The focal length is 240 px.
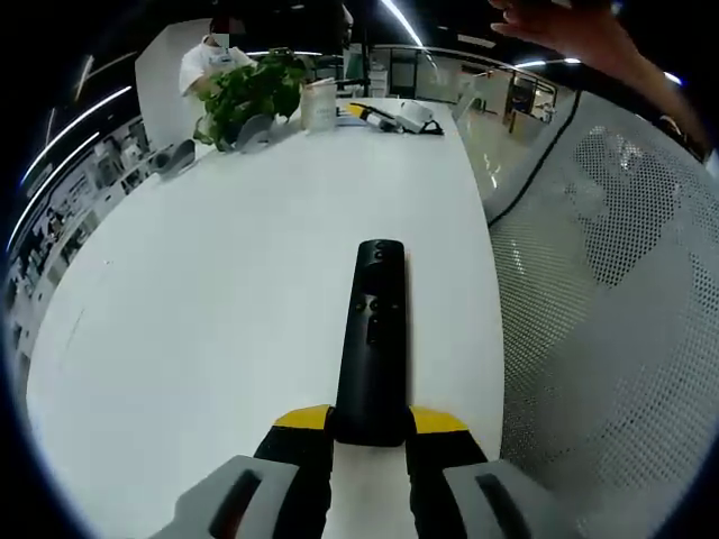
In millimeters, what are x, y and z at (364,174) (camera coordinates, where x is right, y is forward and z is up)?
(-10, 302, 154)

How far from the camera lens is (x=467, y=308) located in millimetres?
168

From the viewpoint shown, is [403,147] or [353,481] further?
[403,147]

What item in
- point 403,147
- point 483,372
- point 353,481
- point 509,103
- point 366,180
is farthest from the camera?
point 509,103

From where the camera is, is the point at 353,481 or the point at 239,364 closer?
the point at 353,481

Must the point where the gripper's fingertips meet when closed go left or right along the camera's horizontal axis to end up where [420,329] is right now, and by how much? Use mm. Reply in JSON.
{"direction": "right", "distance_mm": 36}

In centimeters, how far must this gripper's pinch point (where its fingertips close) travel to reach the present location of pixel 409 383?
2.9

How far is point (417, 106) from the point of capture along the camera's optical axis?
16.04 inches

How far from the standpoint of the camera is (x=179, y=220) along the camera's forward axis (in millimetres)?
265

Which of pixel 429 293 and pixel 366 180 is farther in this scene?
pixel 366 180

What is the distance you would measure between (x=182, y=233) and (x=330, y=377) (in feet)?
0.942

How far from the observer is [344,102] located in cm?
74.8

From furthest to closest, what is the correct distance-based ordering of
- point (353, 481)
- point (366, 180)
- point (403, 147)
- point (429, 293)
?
1. point (403, 147)
2. point (366, 180)
3. point (429, 293)
4. point (353, 481)

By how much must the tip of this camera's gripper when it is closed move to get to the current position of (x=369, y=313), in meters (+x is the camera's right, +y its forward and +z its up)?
(0.001, 0.009, 0.035)

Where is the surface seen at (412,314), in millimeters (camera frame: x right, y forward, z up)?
(29, 167, -20)

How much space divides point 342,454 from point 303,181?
0.312 m

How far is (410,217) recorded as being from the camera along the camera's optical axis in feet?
0.782

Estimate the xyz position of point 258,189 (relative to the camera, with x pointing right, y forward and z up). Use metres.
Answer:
(-0.161, 0.292, 0.139)

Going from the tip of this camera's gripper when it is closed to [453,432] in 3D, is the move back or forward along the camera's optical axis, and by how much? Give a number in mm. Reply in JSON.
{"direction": "back", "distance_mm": 47}

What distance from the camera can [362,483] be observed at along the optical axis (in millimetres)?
97

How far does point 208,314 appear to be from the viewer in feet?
0.550

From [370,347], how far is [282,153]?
0.421 meters

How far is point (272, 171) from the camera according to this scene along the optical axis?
1.077 ft

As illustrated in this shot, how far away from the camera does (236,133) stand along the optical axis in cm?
41.8

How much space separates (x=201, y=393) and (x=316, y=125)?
59.6cm

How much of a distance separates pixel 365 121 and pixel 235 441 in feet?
1.914

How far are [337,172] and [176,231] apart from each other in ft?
0.824
